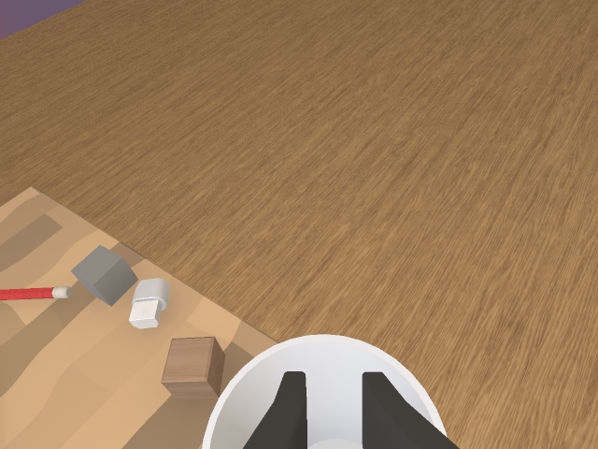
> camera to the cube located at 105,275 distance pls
Approximately 0.30 metres.
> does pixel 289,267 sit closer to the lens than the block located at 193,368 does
No.
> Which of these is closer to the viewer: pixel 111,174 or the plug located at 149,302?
The plug located at 149,302.
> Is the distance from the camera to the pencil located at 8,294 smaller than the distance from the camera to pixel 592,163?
Yes.
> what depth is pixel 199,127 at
Approximately 2.13 metres.
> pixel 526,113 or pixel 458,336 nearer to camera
Pixel 458,336.
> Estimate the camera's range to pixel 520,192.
Approximately 1.49 metres.
